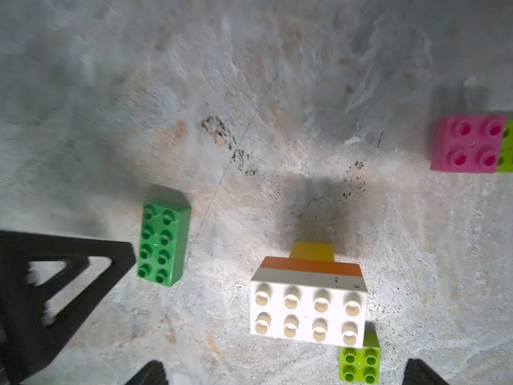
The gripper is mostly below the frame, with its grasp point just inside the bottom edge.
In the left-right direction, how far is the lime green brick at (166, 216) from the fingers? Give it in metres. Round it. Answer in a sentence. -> I'd say 0.09 m left.
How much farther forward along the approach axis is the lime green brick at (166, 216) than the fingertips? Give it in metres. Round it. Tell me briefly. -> Around 0.13 m forward.
